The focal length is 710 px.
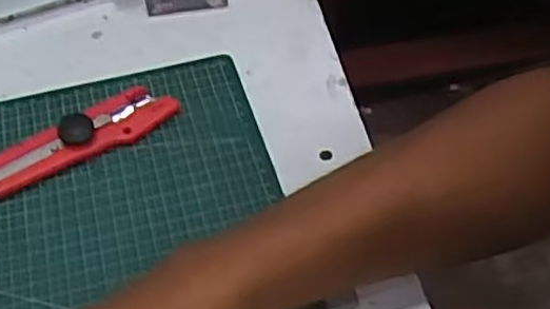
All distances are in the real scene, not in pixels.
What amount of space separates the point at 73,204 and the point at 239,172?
10.2 cm

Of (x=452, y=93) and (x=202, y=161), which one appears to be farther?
(x=452, y=93)

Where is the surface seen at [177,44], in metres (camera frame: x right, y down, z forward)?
(-0.072, -0.081, 0.517)

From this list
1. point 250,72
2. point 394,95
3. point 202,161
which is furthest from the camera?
point 394,95

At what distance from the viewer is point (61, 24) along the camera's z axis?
529mm

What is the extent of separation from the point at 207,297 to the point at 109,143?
179 millimetres

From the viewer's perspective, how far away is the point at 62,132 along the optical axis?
1.427 feet

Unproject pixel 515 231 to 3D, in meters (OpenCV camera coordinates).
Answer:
(0.122, 0.039, 0.365)

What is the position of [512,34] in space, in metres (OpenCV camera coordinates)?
(0.340, -0.172, 1.031)

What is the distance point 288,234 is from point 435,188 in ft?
0.251

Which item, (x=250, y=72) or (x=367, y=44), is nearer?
(x=250, y=72)

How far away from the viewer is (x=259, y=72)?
1.601 ft

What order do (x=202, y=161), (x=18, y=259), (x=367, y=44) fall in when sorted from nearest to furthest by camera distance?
(x=18, y=259), (x=202, y=161), (x=367, y=44)

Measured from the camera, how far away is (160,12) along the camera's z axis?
1.734ft

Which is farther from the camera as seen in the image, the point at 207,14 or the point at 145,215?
the point at 207,14

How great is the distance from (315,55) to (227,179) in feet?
0.406

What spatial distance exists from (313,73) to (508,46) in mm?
653

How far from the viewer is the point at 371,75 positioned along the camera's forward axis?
3.430 ft

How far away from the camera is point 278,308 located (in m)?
0.313

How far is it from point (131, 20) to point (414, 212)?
28.9cm

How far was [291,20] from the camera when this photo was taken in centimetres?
51.8

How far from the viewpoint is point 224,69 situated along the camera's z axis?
1.601 feet

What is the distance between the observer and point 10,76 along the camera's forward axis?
20.02 inches
